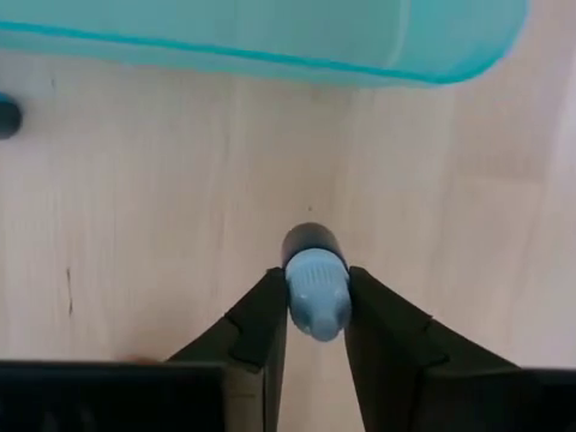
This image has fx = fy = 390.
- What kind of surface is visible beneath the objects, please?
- The objects are above a light, wood-look surface.
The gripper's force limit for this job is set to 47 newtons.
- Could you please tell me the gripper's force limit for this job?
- The gripper's force limit is 47 newtons.
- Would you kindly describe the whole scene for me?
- A black gripper holds a small object with a ridged, light blue top and a dark body over a light, wood-look surface. A translucent teal container runs along the top of the view. Part of another small, dark object can be seen at the left edge.
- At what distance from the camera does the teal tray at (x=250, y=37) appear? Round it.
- Around 6 inches.
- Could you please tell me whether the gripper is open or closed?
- Closed around an object
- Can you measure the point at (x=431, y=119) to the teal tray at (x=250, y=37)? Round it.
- Around 3 inches.
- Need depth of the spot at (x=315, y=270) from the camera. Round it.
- Around 4 inches.
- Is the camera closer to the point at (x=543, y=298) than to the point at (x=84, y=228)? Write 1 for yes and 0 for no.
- 0
